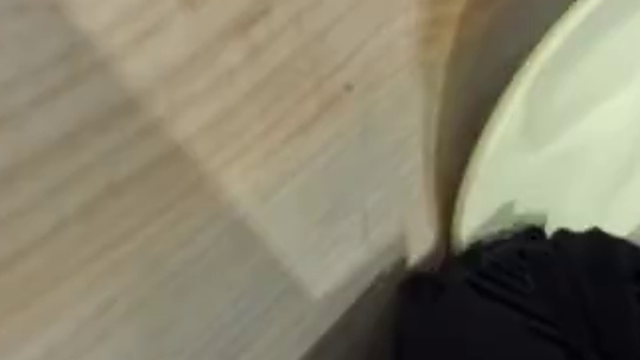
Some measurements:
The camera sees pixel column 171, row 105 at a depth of 9.8 centimetres.
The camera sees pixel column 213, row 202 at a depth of 10.8 centimetres.
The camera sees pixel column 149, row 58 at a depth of 9.3 centimetres.
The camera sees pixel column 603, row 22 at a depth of 16.8 centimetres.
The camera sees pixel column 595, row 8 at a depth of 16.1 centimetres.
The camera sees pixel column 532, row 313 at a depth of 15.0 centimetres.
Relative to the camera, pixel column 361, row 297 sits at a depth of 14.9 centimetres.
